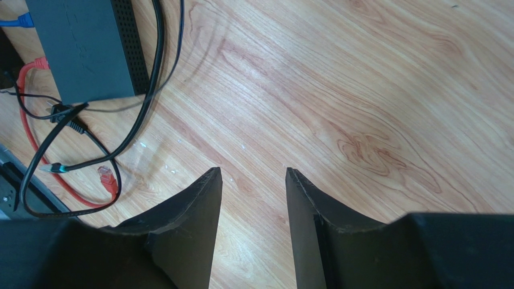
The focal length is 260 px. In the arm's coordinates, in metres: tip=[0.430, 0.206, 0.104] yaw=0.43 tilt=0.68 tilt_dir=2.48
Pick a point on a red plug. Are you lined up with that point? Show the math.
Red plug: at (107, 180)
Spot straight below the gripper: (287, 137)
Error right in the picture ≈ -0.246 m
Error up in the picture ≈ -0.084 m
Picture right, in the arm's axes = (cos(yaw), sin(yaw)) = (cos(0.43), sin(0.43)) = (0.909, 0.417)
Picture up, in the arm's axes = (-sin(yaw), cos(yaw)) = (-0.417, 0.909)
Move = error right × picture right + error up × picture up = -0.246 × (0.909, 0.417) + (-0.084) × (-0.417, 0.909) = (-0.189, -0.179) m
New position = tip + move = (0.430, 0.206) + (-0.189, -0.179) = (0.241, 0.027) m
Length of the move = √((-0.189)² + (-0.179)²) = 0.260 m
Lined up (within 0.02 m)? 0.260 ≥ 0.02, so no
